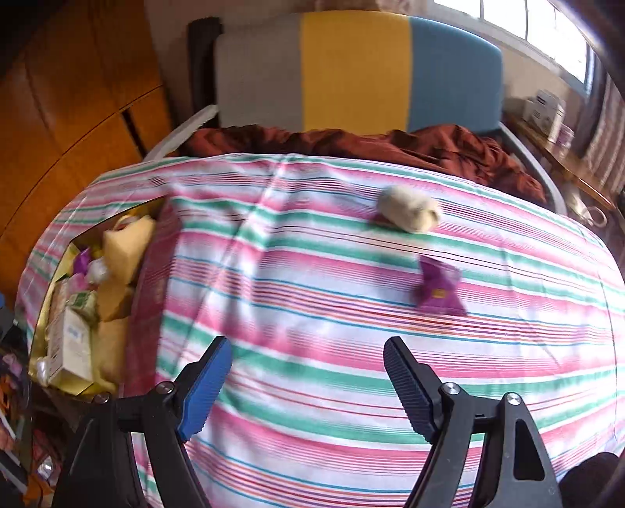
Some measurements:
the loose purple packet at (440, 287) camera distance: 208 millimeters
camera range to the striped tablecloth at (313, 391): 186 millimeters
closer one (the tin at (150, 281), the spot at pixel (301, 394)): the spot at pixel (301, 394)
